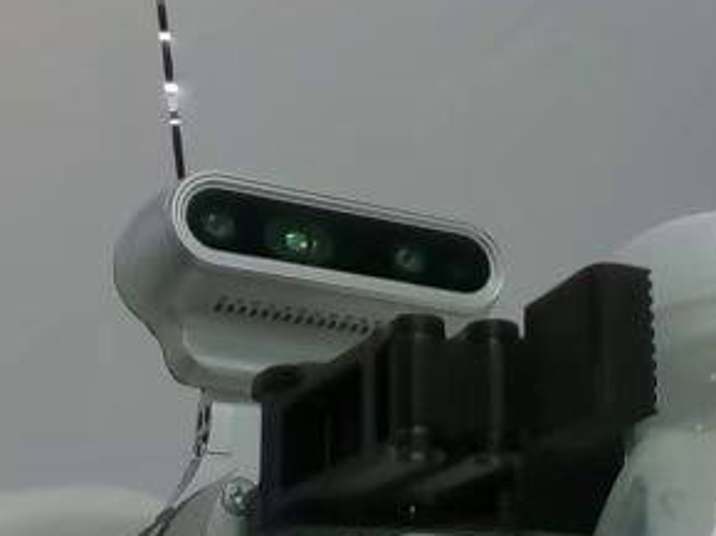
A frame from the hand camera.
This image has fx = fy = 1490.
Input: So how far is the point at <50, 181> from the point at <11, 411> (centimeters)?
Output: 11.3 cm.
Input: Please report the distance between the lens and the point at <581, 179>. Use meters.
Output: 0.795 m.
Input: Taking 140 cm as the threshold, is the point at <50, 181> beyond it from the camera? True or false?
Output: False.
